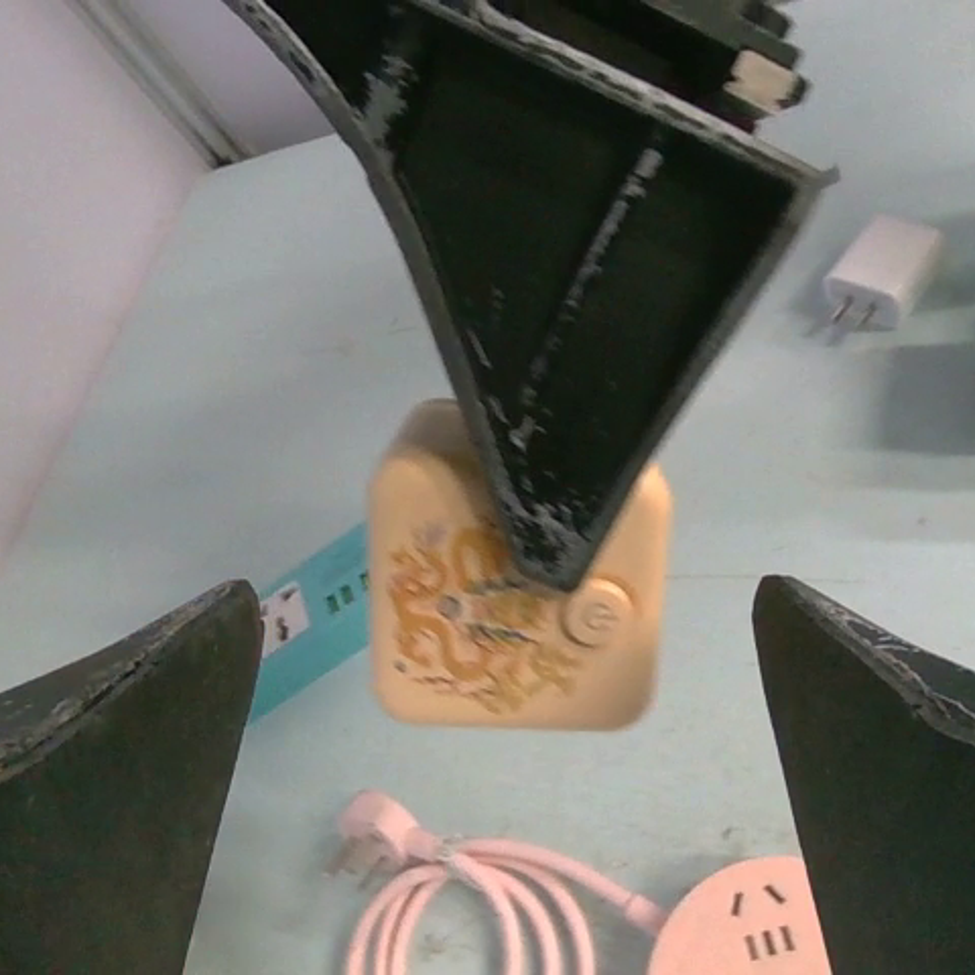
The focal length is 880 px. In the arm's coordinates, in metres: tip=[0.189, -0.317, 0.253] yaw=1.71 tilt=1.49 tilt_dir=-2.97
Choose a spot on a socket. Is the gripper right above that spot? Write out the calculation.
Socket: at (742, 929)
Going straight down, the gripper lands at: (561, 649)
Error right in the picture ~ -0.013 m (as if seen from straight overhead; perspective puts the point's pixel right of the landing spot)
Error up in the picture ~ -0.025 m
Picture right, in the arm's axes = (cos(yaw), sin(yaw)) = (cos(1.71), sin(1.71)) = (-0.139, 0.990)
Picture up, in the arm's axes = (-sin(yaw), cos(yaw)) = (-0.990, -0.139)
Move = error right * picture right + error up * picture up = -0.013 * (-0.139, 0.990) + (-0.025) * (-0.990, -0.139) = (0.027, -0.009) m
New position = tip + move = (0.189, -0.317) + (0.027, -0.009) = (0.216, -0.326) m
Length of the move = sqrt(0.027**2 + (-0.009)**2) = 0.028 m
Lined up (within 0.02 m)? 0.028 >= 0.02, so no
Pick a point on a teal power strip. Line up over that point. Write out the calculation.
Teal power strip: at (317, 598)
Going straight down, the gripper lands at: (561, 649)
Error right in the picture ~ -0.211 m
Error up in the picture ~ 0.145 m
Picture right, in the arm's axes = (cos(yaw), sin(yaw)) = (cos(1.71), sin(1.71)) = (-0.139, 0.990)
Picture up, in the arm's axes = (-sin(yaw), cos(yaw)) = (-0.990, -0.139)
Move = error right * picture right + error up * picture up = -0.211 * (-0.139, 0.990) + 0.145 * (-0.990, -0.139) = (-0.114, -0.229) m
New position = tip + move = (0.189, -0.317) + (-0.114, -0.229) = (0.075, -0.546) m
Length of the move = sqrt((-0.114)**2 + (-0.229)**2) = 0.256 m
Lined up before the move (within 0.02 m)? 0.256 >= 0.02, so no
